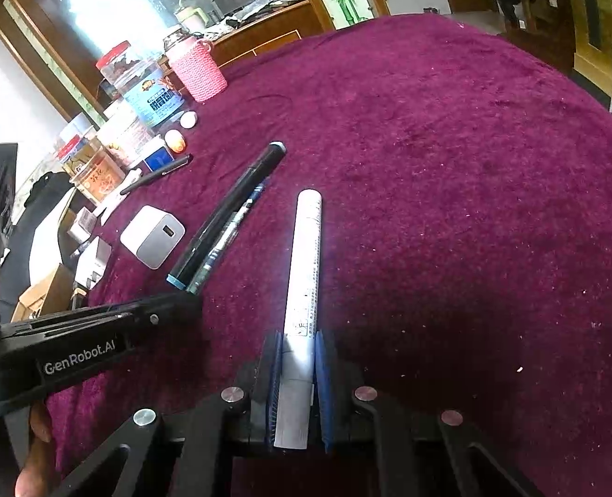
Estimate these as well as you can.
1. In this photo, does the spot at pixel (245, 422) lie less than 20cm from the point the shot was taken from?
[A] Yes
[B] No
A
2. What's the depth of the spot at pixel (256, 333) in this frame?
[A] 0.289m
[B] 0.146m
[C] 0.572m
B
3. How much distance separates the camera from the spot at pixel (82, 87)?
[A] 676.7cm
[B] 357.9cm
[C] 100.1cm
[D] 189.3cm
C
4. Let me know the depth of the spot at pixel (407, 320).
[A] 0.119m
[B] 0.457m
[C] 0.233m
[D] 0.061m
A
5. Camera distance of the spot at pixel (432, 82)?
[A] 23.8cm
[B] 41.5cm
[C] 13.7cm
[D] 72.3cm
A
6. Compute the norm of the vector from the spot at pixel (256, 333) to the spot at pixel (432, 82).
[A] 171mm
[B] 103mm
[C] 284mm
C
